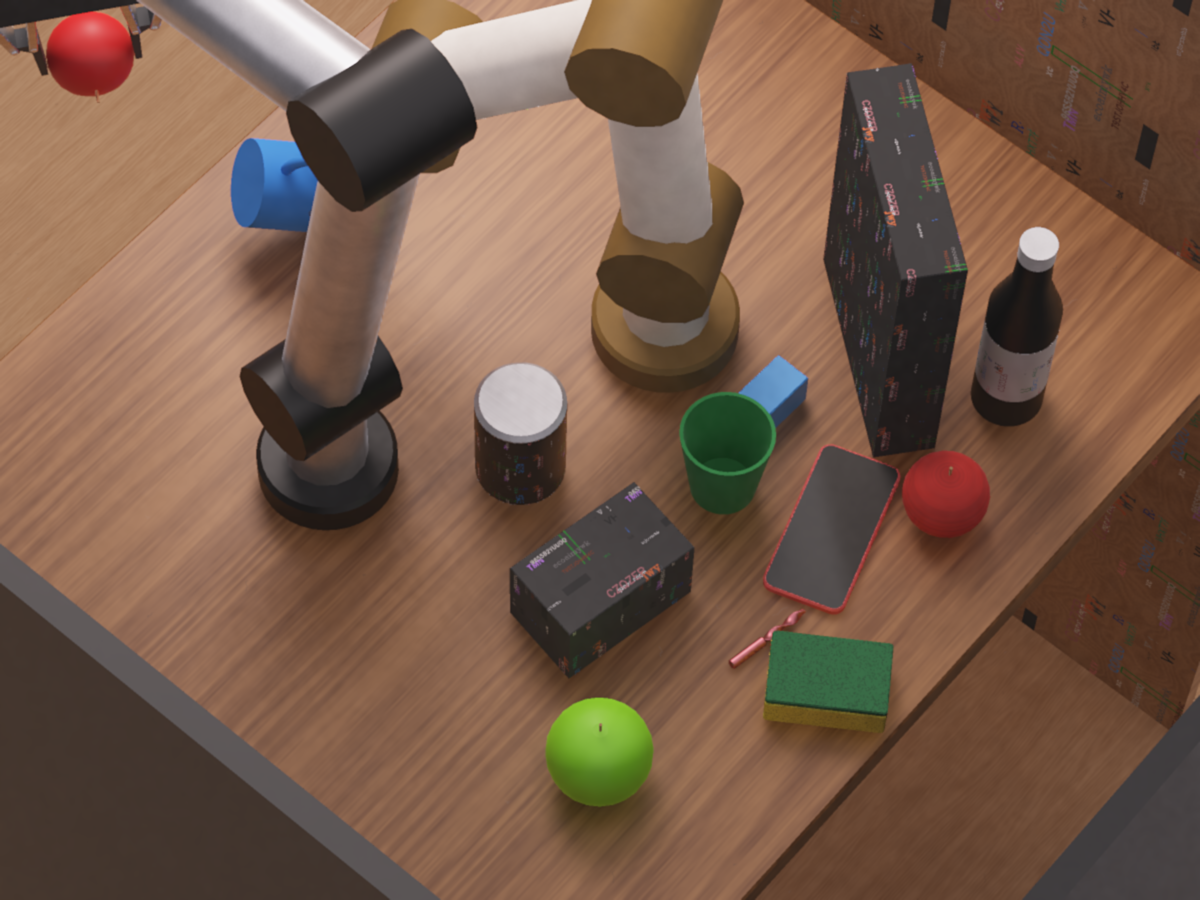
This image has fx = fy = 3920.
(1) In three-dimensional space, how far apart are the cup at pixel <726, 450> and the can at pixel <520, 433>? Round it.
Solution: 0.2 meters
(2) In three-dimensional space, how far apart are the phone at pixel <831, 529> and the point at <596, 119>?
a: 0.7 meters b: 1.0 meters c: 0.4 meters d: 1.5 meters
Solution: c: 0.4 meters
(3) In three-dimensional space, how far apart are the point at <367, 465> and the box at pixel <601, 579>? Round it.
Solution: 0.2 meters
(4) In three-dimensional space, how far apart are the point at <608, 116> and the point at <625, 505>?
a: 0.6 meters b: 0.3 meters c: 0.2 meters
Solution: b: 0.3 meters
